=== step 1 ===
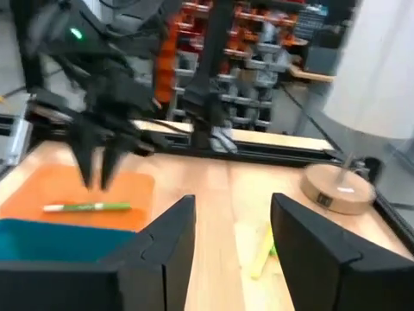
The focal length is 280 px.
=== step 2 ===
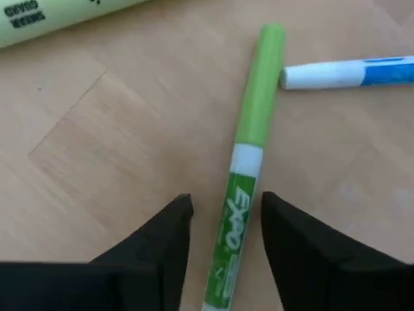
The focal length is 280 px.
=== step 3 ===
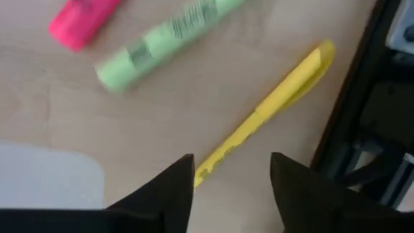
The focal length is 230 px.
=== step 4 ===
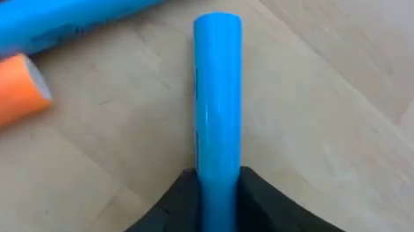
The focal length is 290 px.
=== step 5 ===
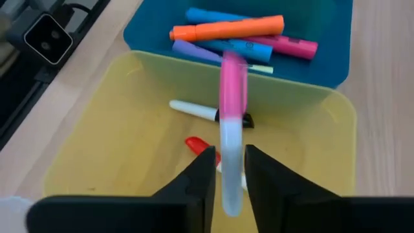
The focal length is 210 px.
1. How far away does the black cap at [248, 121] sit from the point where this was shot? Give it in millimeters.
200
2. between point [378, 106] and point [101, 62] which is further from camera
point [101, 62]
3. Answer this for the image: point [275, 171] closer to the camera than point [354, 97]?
Yes.
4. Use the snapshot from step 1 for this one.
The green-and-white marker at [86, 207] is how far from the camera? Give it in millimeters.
443
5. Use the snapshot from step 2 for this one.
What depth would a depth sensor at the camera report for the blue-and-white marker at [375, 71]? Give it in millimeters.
99
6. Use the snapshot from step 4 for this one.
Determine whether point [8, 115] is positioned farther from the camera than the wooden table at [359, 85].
No.
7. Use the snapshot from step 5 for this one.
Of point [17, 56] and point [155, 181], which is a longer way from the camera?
point [17, 56]
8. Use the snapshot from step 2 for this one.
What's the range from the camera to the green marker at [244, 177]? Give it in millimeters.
97
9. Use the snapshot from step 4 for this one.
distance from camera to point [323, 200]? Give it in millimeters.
97
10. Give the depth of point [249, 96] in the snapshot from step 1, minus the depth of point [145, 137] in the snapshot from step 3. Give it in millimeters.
2113
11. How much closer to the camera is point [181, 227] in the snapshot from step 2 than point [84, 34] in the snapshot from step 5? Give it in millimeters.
196
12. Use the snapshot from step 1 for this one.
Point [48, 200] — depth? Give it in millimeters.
445
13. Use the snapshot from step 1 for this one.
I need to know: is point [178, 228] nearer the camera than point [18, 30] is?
Yes.
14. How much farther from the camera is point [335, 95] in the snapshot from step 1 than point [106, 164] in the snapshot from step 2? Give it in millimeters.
383
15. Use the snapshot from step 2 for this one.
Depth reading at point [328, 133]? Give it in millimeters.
105
